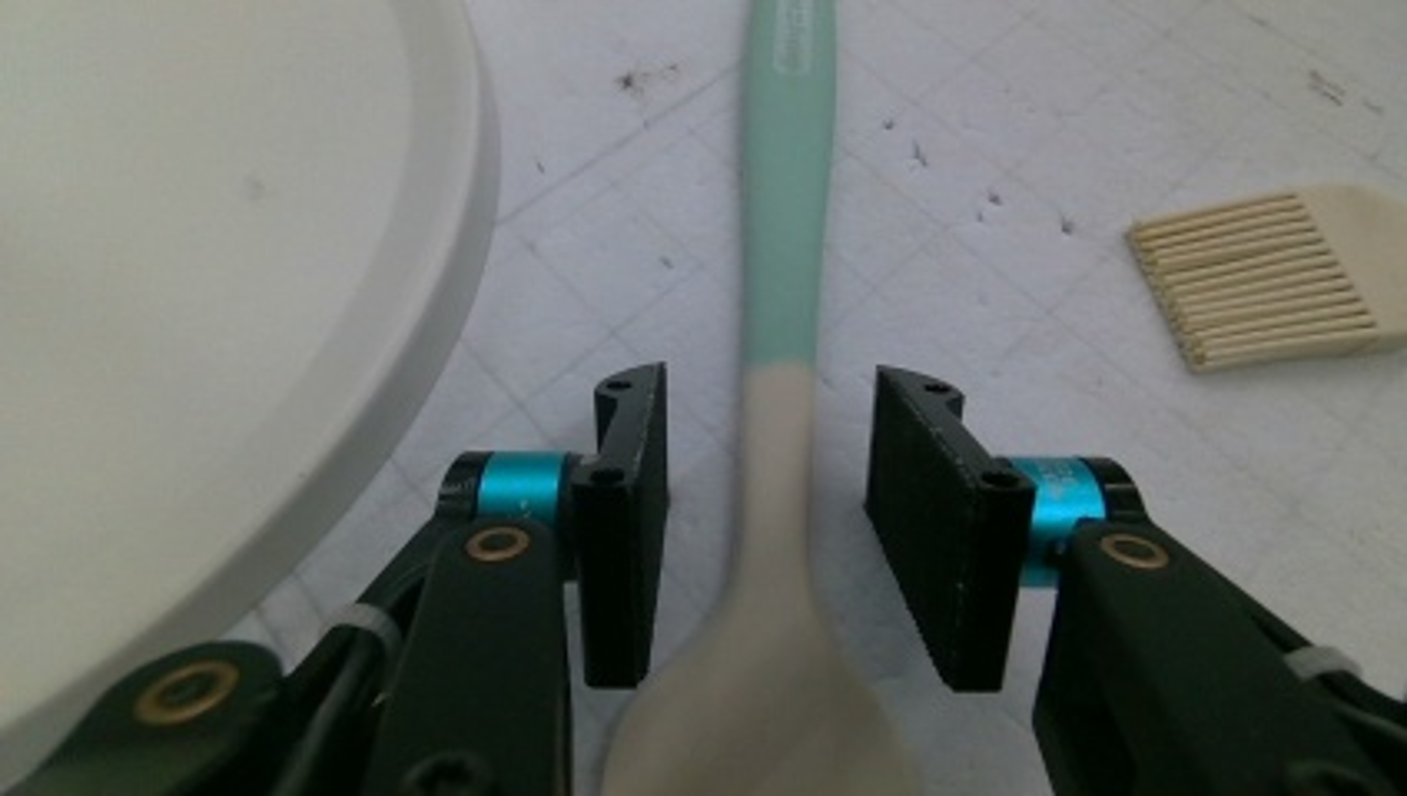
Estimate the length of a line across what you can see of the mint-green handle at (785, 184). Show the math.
True size ≈ 1.5 cm
Edge pixels: (744, 184), (827, 184)
Apparent size = 827 − 744 = 83 px
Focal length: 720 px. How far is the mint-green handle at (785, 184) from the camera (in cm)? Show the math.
Distance = focal length × true size ÷ apparent size = 720 × 1.5 ÷ 83 = 13.0 cm
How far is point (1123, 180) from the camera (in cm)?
13.9
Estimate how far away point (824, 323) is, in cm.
12.0
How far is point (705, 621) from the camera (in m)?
0.09
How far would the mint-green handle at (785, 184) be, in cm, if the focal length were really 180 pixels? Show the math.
Distance = focal length × true size ÷ apparent size = 180 × 1.5 ÷ 83 = 3.3 cm
